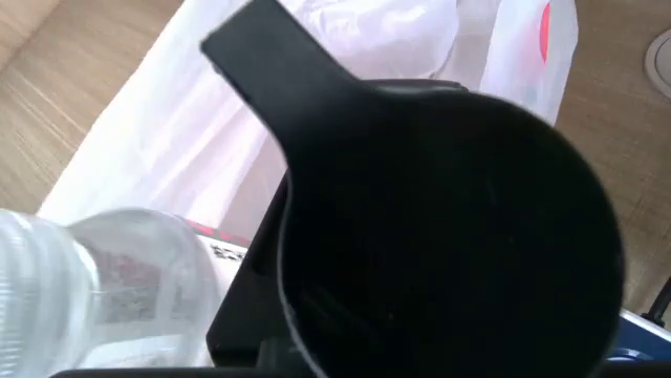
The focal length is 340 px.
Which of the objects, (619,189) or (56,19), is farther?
(56,19)

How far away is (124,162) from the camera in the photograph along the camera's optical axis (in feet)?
0.53

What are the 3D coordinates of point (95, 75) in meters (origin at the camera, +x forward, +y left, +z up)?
(0.340, 0.241, 0.115)

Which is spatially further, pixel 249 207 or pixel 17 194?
pixel 17 194

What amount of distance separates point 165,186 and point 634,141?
0.879 feet

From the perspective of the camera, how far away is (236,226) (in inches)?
8.96

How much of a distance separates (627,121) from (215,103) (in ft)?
0.79

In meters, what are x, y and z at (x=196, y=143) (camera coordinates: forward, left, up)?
(0.191, 0.078, 0.026)

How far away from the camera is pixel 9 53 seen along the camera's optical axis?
38.8 centimetres

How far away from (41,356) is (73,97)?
0.36m

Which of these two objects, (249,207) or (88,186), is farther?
(249,207)

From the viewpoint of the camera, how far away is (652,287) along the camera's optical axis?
0.17 m

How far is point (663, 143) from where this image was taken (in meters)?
0.19

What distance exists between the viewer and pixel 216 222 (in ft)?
0.72

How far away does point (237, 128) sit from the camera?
21.0 cm

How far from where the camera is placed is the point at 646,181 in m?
0.19

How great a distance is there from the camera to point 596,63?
21.9 cm

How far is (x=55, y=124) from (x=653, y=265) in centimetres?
47.6

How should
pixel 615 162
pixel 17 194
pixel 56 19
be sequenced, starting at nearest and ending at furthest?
1. pixel 615 162
2. pixel 17 194
3. pixel 56 19

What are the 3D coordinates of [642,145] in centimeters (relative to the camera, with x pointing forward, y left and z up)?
(19.4, -17.6, 2.5)

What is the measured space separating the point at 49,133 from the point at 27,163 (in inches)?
1.31

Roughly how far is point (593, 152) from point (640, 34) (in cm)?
9.2

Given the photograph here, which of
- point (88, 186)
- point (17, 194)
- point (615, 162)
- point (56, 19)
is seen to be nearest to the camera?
point (88, 186)
